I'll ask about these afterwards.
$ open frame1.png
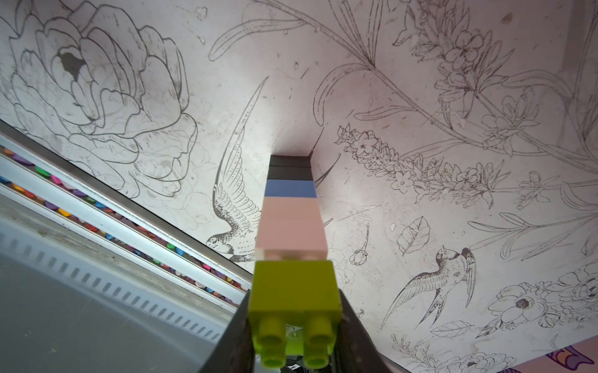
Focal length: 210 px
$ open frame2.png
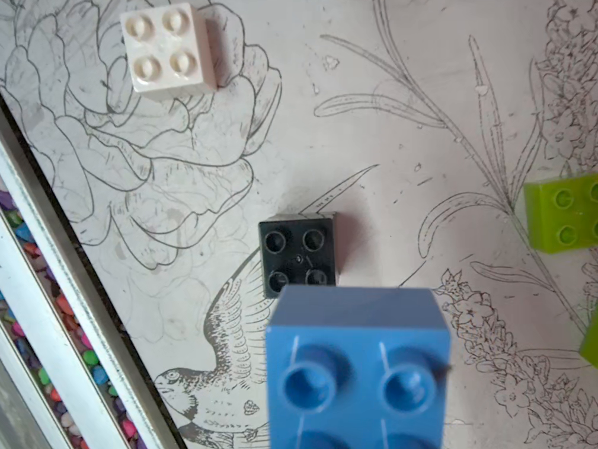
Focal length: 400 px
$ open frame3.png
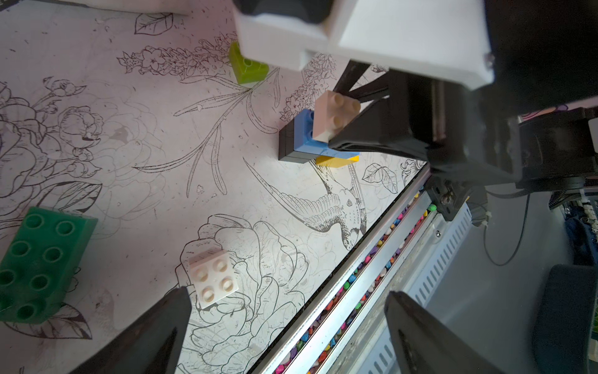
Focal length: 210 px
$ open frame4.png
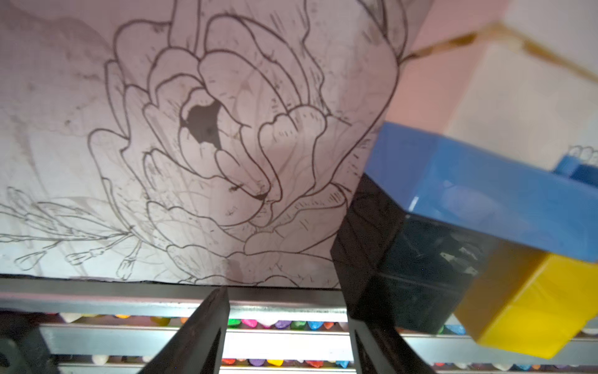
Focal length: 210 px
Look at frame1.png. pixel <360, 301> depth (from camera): 10.4 inches
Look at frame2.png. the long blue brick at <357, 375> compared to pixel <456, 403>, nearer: The long blue brick at <357, 375>
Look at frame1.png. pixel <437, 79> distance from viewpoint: 5.8 inches
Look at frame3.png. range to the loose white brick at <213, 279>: 6.7 inches
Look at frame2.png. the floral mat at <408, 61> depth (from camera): 7.7 inches
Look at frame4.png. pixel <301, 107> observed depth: 3.0 inches
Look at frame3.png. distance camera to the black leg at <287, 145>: 8.4 inches
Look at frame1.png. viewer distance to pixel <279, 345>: 2.4 inches
